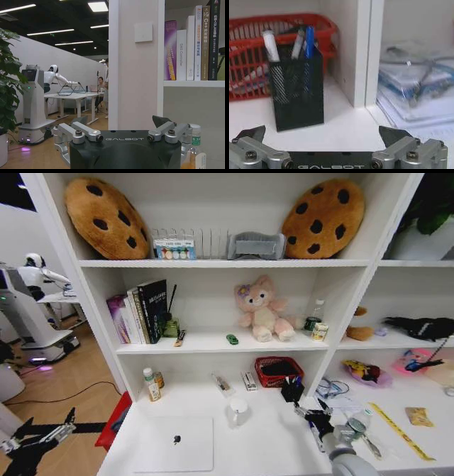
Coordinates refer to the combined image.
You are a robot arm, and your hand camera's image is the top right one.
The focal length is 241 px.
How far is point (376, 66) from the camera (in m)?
0.37
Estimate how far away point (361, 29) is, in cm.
33.8
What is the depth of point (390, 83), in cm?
40.3
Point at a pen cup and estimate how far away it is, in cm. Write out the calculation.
Location: (296, 93)
Edges: (270, 93), (323, 85)
Span in pixels = √((323 - 270)² + (93 - 85)²) = 54 px
True span ≈ 7.2 cm
Distance from the camera = focal length × true span / span in pixels = 241 × 7.2 / 54 = 32.1 cm
